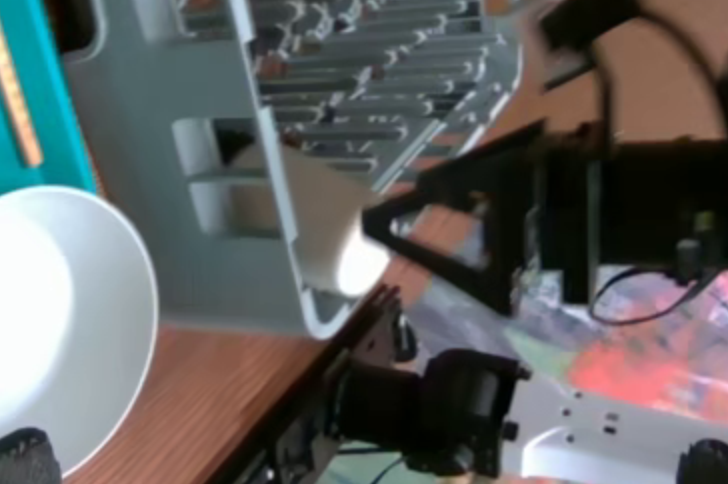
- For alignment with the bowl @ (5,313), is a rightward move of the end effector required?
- no
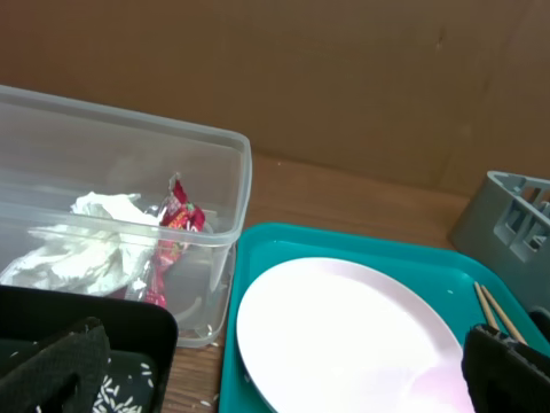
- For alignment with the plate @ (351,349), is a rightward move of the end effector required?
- yes
